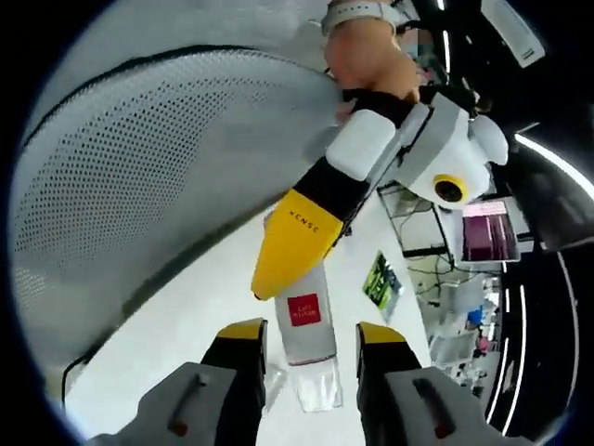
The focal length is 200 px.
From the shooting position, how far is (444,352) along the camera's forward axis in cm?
126.5

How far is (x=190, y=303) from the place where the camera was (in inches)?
6.93

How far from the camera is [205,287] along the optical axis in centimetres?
19.1

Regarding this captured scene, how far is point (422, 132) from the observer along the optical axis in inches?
3.58

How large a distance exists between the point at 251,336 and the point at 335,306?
252 millimetres

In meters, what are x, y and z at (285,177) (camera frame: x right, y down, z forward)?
(-0.029, -0.069, 0.237)

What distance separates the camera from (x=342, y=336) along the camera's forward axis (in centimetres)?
31.2

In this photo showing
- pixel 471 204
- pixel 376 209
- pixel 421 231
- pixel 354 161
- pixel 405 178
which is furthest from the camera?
pixel 421 231

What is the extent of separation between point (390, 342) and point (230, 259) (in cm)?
19.0

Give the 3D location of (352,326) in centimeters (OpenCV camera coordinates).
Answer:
(8.0, 17.5, 33.2)

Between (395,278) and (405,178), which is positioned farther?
(395,278)

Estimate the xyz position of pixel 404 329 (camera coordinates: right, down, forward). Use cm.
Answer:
(27.8, 28.3, 47.7)

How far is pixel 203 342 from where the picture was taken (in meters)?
0.174

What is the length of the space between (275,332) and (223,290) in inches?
3.57

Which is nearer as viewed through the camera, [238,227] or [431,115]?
[431,115]

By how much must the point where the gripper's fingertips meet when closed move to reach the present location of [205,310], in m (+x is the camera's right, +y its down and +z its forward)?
(-0.127, 0.032, 0.057)

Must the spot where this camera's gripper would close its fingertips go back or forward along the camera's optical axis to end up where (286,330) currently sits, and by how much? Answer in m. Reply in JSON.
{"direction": "back", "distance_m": 0.040}

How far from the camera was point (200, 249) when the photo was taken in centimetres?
20.3

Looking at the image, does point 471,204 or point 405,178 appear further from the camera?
point 471,204

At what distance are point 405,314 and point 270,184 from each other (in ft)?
1.669

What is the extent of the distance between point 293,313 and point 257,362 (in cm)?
3.1

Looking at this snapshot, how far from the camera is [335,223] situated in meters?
0.073

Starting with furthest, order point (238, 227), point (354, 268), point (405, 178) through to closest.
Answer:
point (354, 268) > point (238, 227) > point (405, 178)

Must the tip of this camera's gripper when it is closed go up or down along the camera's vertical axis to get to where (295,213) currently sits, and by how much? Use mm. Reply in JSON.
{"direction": "up", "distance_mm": 63}

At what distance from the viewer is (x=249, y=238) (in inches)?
9.26

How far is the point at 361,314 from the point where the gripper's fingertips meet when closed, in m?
0.267

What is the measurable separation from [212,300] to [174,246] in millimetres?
73
